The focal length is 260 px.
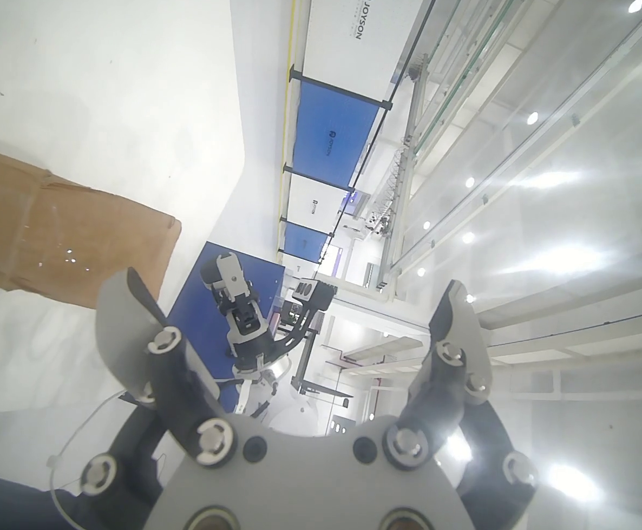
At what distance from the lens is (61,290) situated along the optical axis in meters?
0.15

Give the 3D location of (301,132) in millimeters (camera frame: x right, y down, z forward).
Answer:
(-256, -1719, 3362)

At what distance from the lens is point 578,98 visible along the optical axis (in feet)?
9.98

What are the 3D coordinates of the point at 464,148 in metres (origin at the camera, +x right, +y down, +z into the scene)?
(3.138, -2.551, 5.673)

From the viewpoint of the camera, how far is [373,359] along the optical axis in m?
7.92

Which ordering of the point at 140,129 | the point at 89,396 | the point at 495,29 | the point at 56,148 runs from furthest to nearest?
the point at 495,29
the point at 89,396
the point at 140,129
the point at 56,148

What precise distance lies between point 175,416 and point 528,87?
242.94 inches

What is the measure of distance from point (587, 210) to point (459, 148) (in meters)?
3.08

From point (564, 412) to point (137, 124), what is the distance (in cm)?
609.6

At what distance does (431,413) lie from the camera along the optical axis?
0.224ft

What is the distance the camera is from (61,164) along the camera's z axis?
217 millimetres

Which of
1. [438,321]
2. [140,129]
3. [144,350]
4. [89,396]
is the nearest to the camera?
[144,350]

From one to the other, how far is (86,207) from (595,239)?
510.7 centimetres

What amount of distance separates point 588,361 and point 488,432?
590.7cm

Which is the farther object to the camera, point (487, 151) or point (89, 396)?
point (487, 151)

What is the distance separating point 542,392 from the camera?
14.743ft

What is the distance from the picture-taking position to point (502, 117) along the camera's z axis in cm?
474.8

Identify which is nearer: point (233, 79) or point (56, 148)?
point (56, 148)

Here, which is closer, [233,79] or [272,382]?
[272,382]

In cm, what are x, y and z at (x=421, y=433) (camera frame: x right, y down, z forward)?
(2.4, 4.0, 6.0)

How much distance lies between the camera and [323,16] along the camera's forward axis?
2.27 m

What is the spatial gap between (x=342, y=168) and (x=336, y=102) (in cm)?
92.2

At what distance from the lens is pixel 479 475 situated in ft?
0.22
